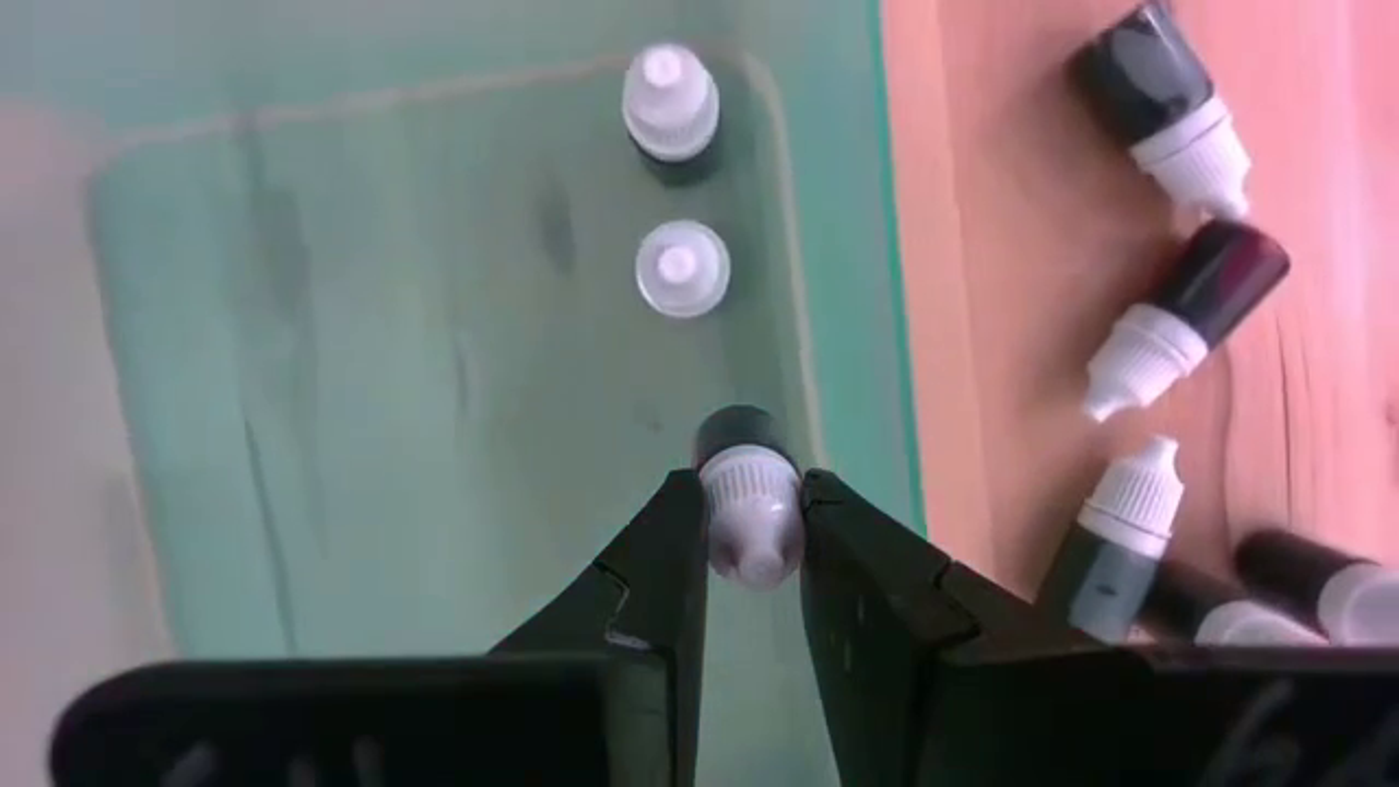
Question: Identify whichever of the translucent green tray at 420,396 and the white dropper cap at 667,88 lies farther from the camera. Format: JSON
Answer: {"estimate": "translucent green tray"}

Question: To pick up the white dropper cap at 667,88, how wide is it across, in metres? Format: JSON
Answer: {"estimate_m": 0.017}

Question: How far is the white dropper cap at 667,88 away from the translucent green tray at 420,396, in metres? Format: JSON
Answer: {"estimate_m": 0.095}

